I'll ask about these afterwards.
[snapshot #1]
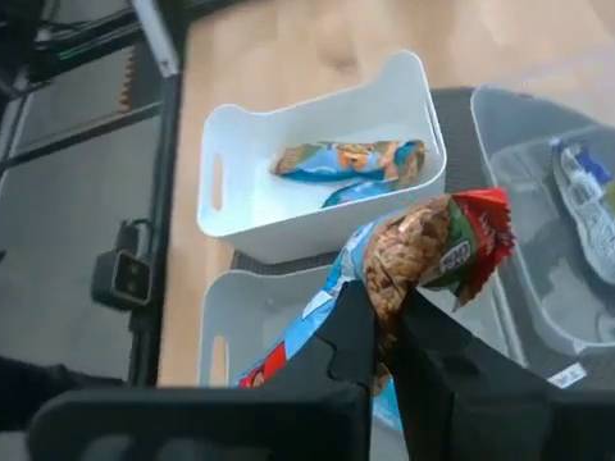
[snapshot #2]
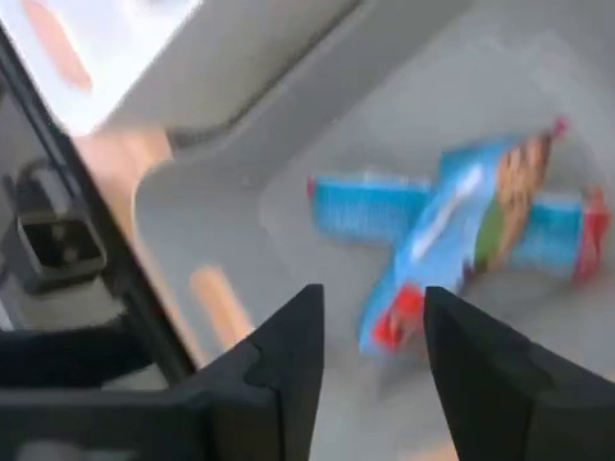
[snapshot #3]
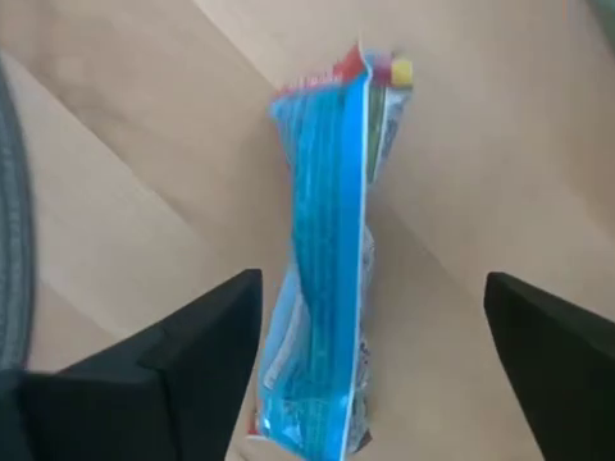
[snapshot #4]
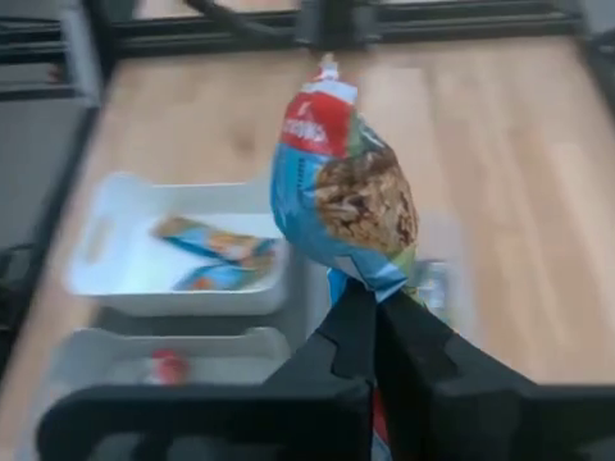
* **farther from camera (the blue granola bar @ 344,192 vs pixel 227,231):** Pixel 227,231
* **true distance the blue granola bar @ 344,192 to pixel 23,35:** 855 mm
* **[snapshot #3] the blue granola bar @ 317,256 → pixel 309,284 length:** 8 mm
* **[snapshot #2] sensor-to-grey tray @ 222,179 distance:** 201 mm
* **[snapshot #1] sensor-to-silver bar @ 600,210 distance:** 278 mm
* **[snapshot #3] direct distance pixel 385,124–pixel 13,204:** 114 mm
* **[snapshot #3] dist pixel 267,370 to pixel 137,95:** 91 mm
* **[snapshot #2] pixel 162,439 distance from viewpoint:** 35 mm
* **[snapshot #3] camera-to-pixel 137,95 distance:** 126 mm
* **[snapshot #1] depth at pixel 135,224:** 454 mm
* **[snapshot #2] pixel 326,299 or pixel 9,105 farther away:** Pixel 9,105
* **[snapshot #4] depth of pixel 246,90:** 622 mm
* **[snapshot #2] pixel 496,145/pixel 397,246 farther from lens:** Pixel 397,246
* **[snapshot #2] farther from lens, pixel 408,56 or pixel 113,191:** Pixel 113,191
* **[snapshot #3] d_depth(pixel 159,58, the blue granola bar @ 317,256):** 23 mm
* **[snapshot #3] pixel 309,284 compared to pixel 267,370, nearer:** Pixel 309,284
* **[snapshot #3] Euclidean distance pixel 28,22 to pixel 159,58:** 38 mm
